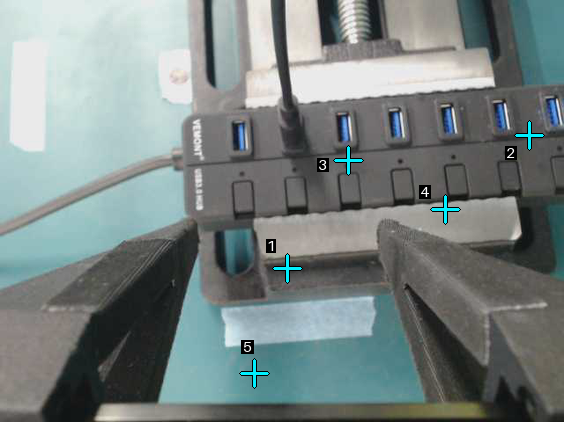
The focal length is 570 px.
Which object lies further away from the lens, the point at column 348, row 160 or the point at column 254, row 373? The point at column 254, row 373
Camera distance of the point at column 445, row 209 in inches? 8.6 inches
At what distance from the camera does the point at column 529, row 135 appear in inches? 8.8 inches
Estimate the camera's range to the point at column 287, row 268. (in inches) 8.8 inches
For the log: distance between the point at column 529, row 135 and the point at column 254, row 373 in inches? 6.1 inches
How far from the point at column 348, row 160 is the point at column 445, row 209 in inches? 1.6 inches
